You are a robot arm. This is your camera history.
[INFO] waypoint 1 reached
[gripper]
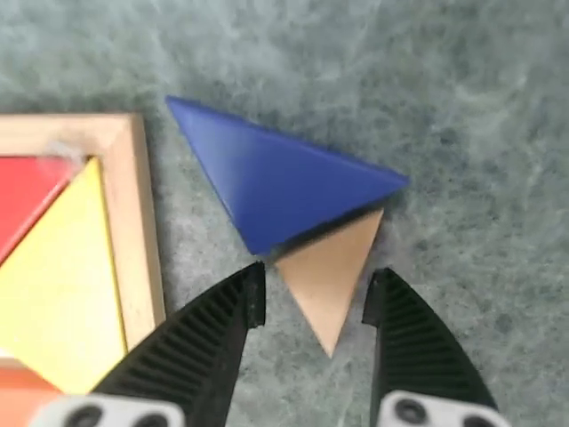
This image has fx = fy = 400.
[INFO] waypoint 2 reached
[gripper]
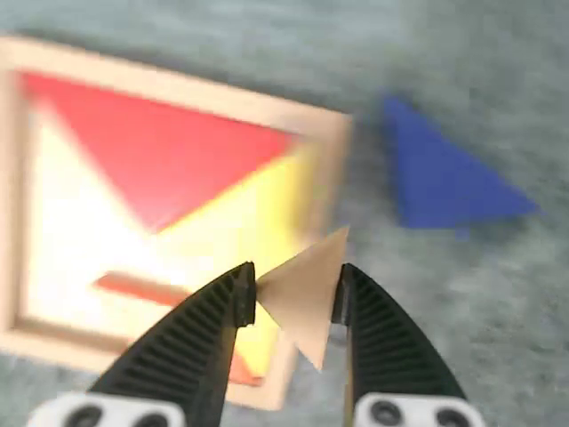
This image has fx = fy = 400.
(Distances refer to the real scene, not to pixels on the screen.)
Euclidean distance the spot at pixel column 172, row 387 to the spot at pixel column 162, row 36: 11.6 cm.
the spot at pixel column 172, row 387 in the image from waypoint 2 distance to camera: 7.9 cm.
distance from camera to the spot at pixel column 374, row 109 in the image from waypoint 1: 11.0 cm.
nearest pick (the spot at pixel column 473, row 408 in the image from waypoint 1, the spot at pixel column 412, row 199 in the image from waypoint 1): The spot at pixel column 473, row 408 in the image from waypoint 1.
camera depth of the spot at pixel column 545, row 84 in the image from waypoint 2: 13.8 cm.
